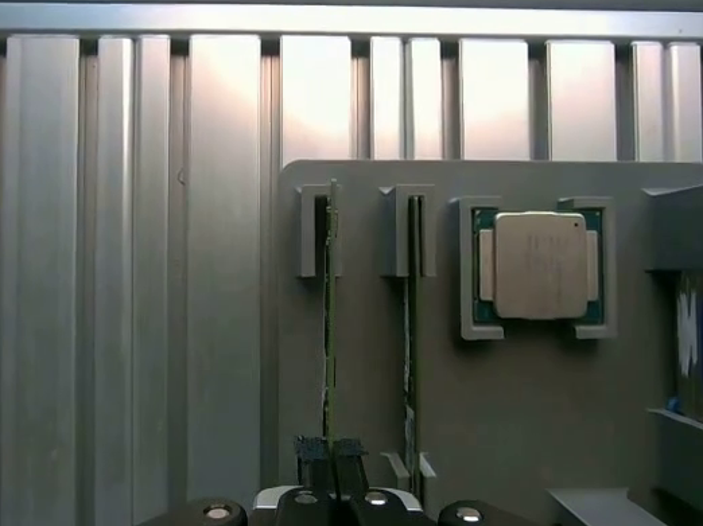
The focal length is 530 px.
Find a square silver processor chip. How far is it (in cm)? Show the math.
Location: (539, 245)
Opposite edges: (541, 213), (541, 319)
Apparent size = 319 − 213 = 106 px
Physical size ≈ 4.3 cm
Distance from the camera = focal length × physical size / apparent size = 530 × 4.3 / 106 = 21.5 cm
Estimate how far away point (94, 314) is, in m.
0.228
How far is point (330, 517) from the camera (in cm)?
10.1
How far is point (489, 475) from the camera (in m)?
0.222
